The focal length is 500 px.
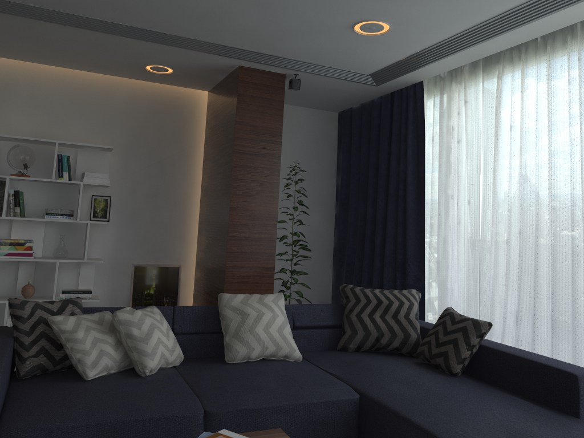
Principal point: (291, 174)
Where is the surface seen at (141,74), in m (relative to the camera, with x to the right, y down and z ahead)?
(-1.47, -0.97, 4.92)

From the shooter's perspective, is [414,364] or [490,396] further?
[414,364]

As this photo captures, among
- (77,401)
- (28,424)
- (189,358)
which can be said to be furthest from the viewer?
(189,358)

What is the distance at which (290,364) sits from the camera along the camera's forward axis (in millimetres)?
3018

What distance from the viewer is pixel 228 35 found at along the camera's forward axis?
380cm

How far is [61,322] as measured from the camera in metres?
2.63

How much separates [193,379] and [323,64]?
2737 millimetres

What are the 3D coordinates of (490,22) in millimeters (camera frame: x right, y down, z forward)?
(1307, -999, 3322)

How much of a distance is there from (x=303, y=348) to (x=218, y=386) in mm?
981

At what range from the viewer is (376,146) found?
208 inches

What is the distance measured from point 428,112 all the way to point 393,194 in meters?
0.85

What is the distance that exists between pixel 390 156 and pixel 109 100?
289cm

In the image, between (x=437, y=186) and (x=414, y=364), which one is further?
(x=437, y=186)

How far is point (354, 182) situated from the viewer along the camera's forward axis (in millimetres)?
5601

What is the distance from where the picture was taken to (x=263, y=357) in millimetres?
3056

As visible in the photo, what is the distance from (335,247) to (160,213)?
2019mm

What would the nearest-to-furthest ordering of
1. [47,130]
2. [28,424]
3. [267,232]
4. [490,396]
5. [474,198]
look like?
[28,424], [490,396], [474,198], [267,232], [47,130]

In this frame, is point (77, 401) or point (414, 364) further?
point (414, 364)

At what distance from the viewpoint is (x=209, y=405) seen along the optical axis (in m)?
2.35

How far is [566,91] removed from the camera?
3.44 meters

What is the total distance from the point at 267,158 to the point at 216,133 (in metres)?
0.73

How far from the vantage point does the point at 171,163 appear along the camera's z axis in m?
5.33

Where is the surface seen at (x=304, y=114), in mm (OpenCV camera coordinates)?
(143, -692, 5892)
